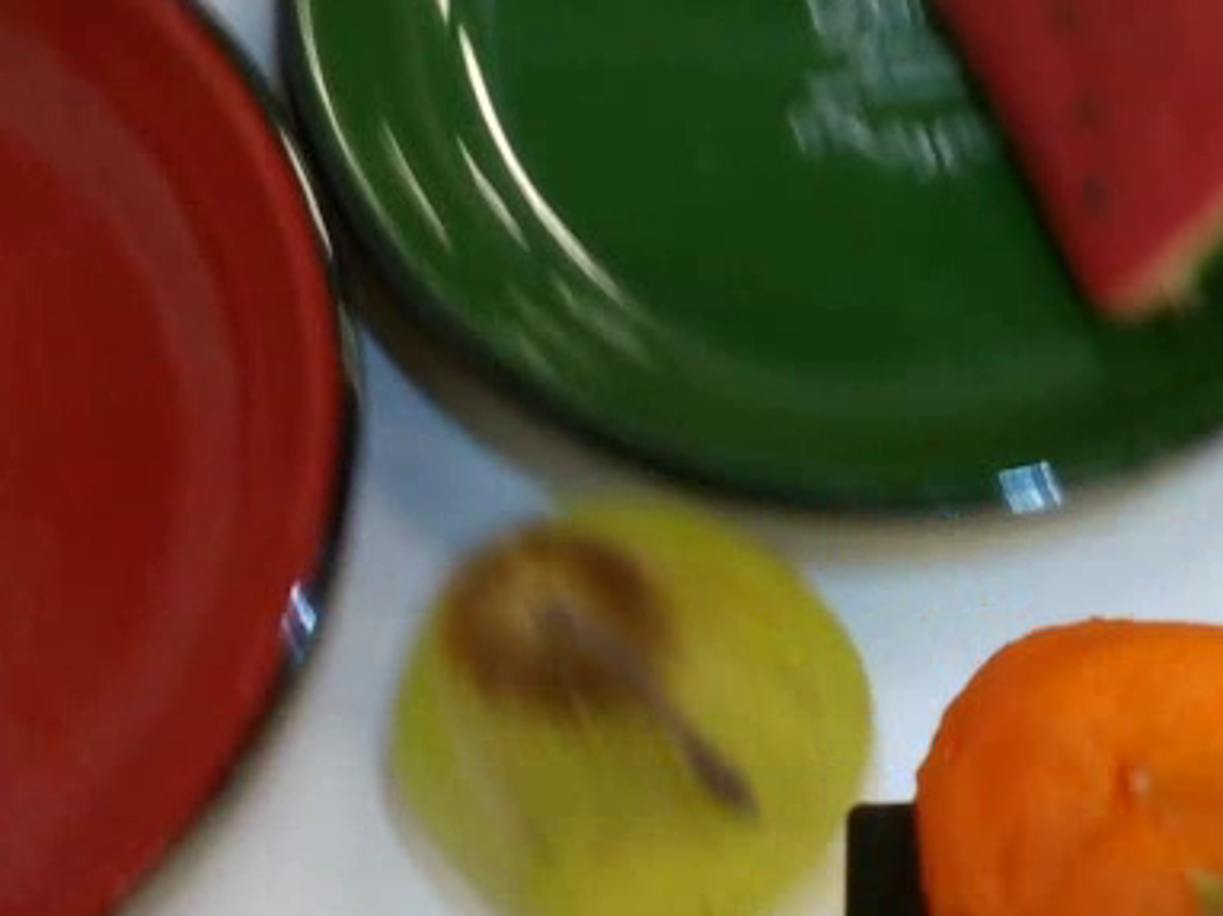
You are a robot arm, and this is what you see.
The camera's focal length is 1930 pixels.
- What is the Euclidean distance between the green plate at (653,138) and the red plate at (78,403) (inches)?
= 4.6
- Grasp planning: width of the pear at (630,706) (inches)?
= 2.7
